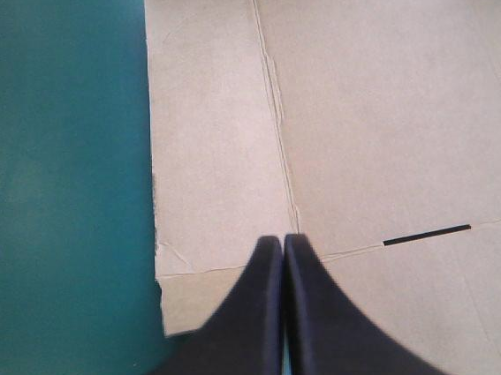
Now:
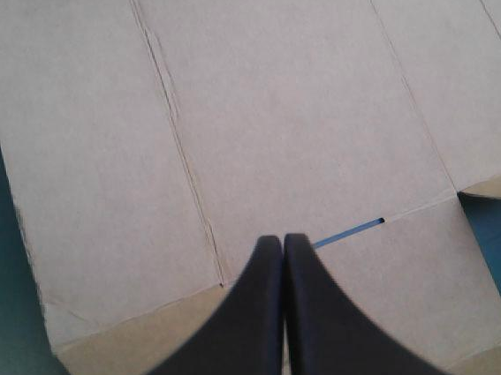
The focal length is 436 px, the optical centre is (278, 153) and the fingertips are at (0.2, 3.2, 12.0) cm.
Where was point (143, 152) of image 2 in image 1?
[249, 146]
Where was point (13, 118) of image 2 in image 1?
[162, 115]
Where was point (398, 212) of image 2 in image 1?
[489, 220]
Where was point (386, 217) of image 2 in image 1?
[473, 224]
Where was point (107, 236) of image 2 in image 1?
[211, 203]
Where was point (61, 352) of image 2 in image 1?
[161, 280]
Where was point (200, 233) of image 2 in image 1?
[286, 215]
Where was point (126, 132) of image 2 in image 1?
[239, 130]
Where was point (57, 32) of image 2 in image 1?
[201, 59]
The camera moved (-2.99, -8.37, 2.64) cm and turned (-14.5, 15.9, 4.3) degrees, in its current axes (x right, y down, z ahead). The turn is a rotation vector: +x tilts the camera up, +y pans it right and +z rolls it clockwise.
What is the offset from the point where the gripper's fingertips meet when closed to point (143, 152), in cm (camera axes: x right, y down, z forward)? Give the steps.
In image 1: (249, 146)
Lens distortion: small
With the camera's turn undone = (249, 146) rotated by (14.5, -15.9, -4.3) degrees = (113, 35)
Parallax in y = 35 - 152 = -117 px
Pixels from centre = 35 - 153 = -118 px
Depth = (focal length * move down - pixels from centre * move ahead) / parallax = (436 * (-8.37) - (-118) * 2.64) / (-117) = (-3649.32 - (-311.52)) / (-117) = -3337.8 / (-117) = 28.5 cm
Right of the camera = (x - centre x) * depth / focal length = (143 - 278) * 28.5 / 436 = -8.8 cm
Down from the camera = (y - centre y) * depth / focal length = (152 - 153) * 28.5 / 436 = -0.1 cm
From the fingertips = (right, down, depth) - fingertips = (-8.8, -0.1, 28.5) - (0.2, 3.2, 12.0) = (-9.0, -3.3, 16.5) cm
Between the fingers? no
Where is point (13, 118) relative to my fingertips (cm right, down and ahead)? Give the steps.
In image 1: (162, 115)
Lens distortion: small
With the camera's turn undone = (162, 115) rotated by (14.5, -15.9, -4.3) degrees = (-2, 1)
Parallax in y = 1 - 118 = -117 px
Pixels from centre = 1 - 153 = -152 px
Depth = (focal length * move down - pixels from centre * move ahead) / parallax = (436 * (-8.37) - (-152) * 2.64) / (-117) = (-3649.32 - (-401.28)) / (-117) = -3248.04 / (-117) = 27.8 cm
Right of the camera ~ -16.6 cm
Down from the camera ~ -2.2 cm
From the fingertips = (right, down, depth) - fingertips = (-16.6, -2.2, 27.8) - (0.2, 3.2, 12.0) = (-16.8, -5.4, 15.8) cm
Between the fingers? no
